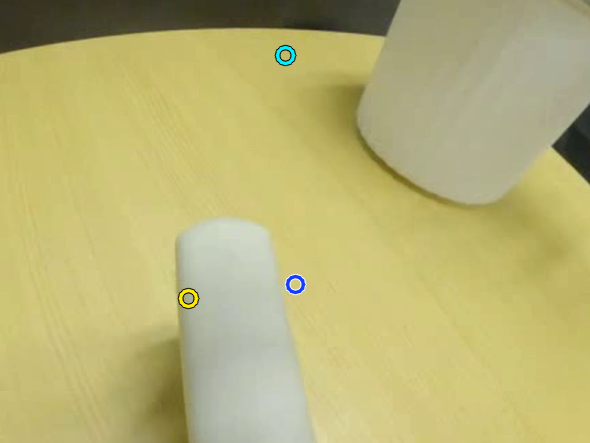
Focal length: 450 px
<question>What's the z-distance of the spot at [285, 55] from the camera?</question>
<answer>51.1 cm</answer>
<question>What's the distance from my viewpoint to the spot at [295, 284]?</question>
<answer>27.8 cm</answer>
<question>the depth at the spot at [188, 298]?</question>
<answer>13.9 cm</answer>
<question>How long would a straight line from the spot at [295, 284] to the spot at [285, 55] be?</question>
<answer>36.5 cm</answer>
